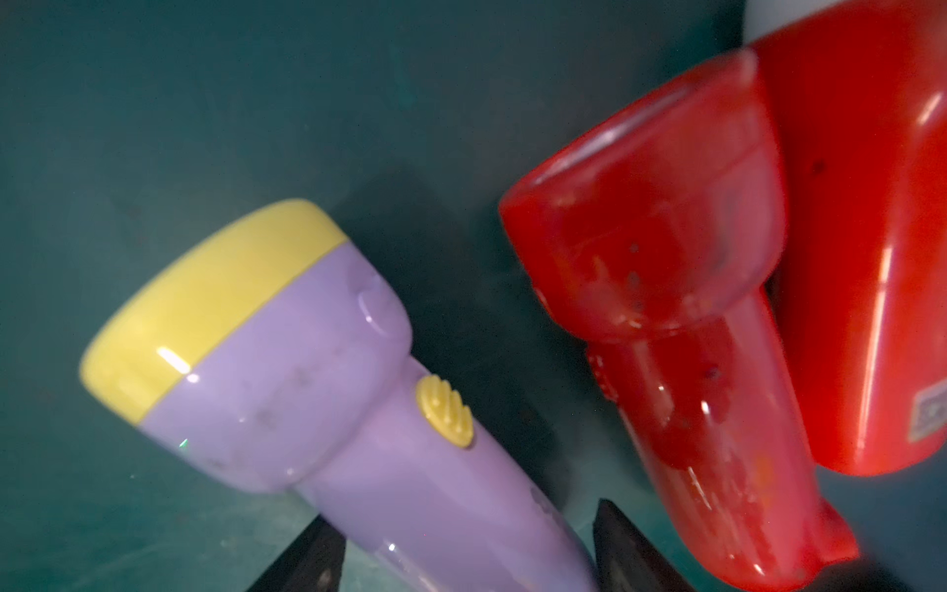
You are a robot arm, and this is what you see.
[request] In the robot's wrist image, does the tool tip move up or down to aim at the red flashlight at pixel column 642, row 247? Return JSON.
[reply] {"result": "up"}
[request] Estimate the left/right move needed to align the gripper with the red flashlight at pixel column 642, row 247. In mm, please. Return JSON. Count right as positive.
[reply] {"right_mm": 27}
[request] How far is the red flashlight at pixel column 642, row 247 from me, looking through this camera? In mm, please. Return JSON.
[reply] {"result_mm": 52}
